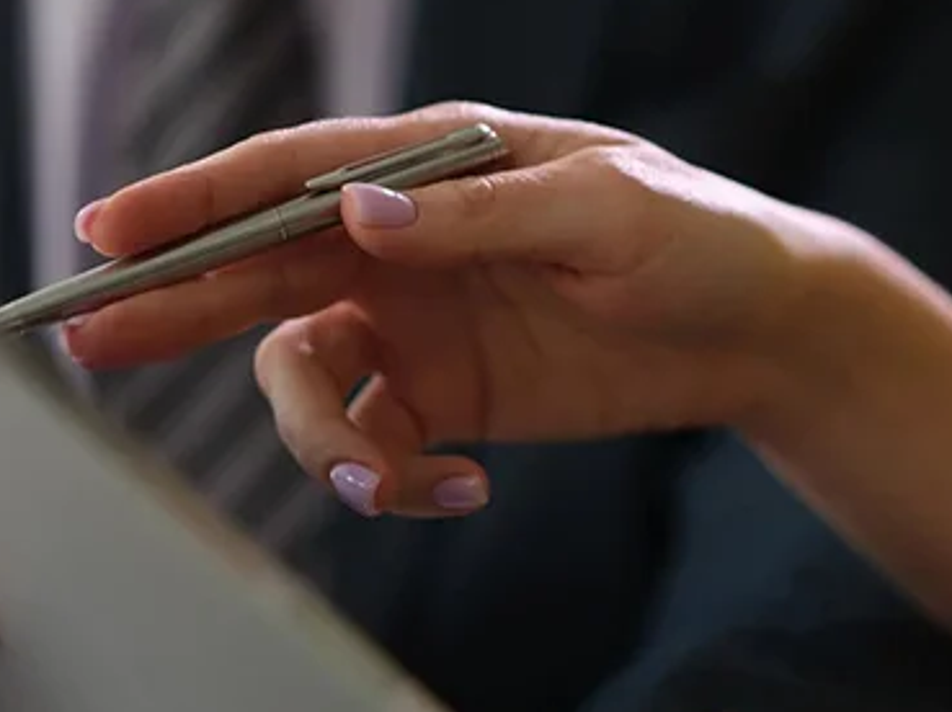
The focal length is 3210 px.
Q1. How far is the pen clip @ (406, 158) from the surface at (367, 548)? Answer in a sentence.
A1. In the real scene, the pen clip @ (406, 158) and the surface at (367, 548) are separated by 14.3 inches, point to point.

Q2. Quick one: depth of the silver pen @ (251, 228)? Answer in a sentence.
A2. From the viewpoint of this photo, the silver pen @ (251, 228) is 28.9 inches away.

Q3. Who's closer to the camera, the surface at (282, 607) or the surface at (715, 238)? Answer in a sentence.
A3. Of the surface at (282, 607) and the surface at (715, 238), nearest the camera position is the surface at (282, 607).

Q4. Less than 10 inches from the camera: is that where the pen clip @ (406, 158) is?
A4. nope

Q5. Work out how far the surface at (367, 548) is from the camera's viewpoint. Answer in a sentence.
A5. The camera is separated from the surface at (367, 548) by 42.6 inches.

